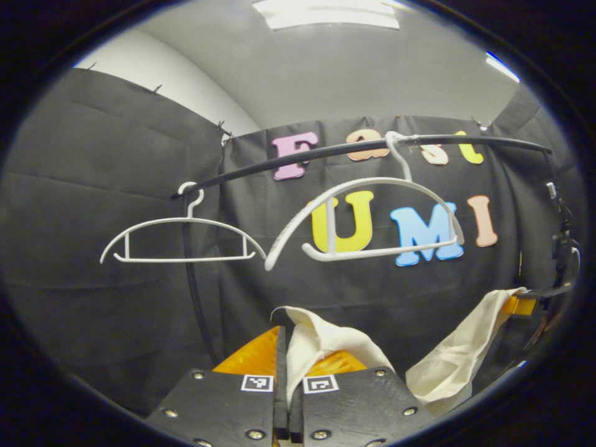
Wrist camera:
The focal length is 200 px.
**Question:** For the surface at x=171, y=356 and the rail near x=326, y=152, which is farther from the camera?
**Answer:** surface at x=171, y=356

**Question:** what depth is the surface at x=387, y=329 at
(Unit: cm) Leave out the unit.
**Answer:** 66.9

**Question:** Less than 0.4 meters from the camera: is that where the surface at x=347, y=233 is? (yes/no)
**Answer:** No

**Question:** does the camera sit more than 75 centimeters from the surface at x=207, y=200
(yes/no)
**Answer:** Yes

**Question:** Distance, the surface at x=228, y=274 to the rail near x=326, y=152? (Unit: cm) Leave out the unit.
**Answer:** 88.3

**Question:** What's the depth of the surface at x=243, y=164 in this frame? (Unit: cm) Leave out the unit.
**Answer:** 119.8

